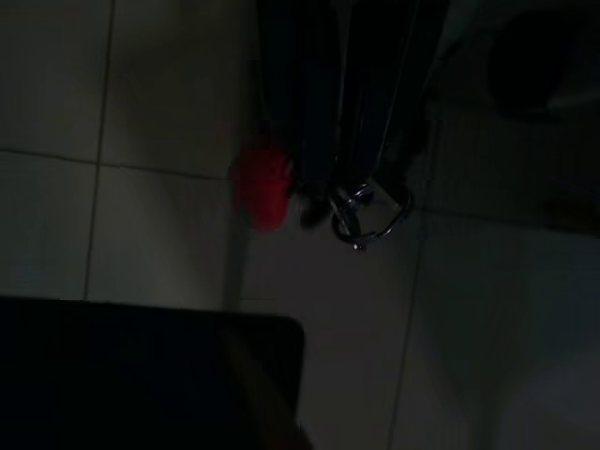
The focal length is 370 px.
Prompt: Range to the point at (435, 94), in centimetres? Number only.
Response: 71.1

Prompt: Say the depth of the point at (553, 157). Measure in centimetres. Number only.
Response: 77.9

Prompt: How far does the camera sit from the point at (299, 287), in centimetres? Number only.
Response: 70.2

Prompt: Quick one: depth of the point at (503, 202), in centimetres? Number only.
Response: 76.3

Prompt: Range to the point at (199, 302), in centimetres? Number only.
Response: 68.1

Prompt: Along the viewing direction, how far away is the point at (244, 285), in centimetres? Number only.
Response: 68.9

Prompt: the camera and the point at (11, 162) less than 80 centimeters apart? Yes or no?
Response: Yes

